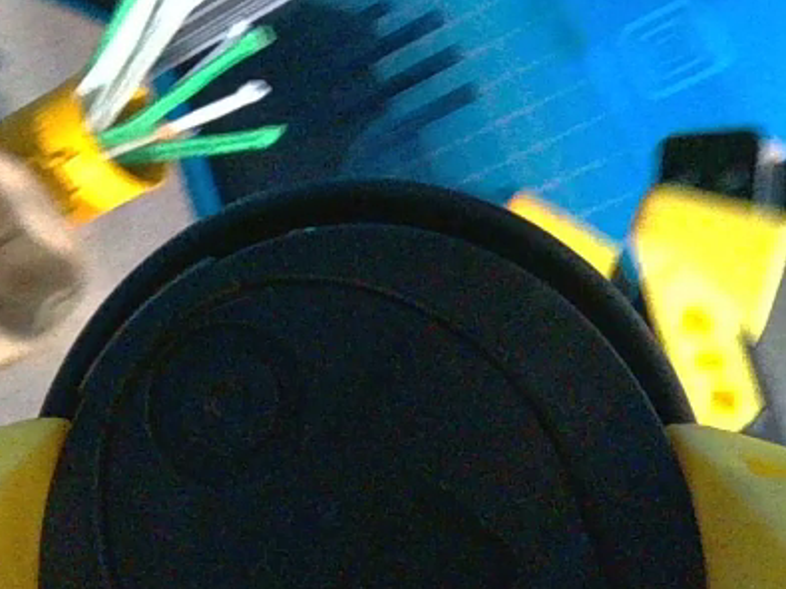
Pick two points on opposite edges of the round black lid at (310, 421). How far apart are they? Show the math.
Actual span ~ 6.4 cm
Opposite edges: (74, 421), (661, 421)
Span in the image = 661 - 74 = 587 px
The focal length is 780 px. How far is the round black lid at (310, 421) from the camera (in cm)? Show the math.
Depth = focal length * actual span / span in the image = 780 * 6.4 / 587 = 8.5 cm
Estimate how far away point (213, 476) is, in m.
0.08
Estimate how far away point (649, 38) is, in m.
0.69
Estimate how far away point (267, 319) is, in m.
0.09
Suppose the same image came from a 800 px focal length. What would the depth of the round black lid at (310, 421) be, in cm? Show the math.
Depth = focal length * actual span / span in the image = 800 * 6.4 / 587 = 8.7 cm
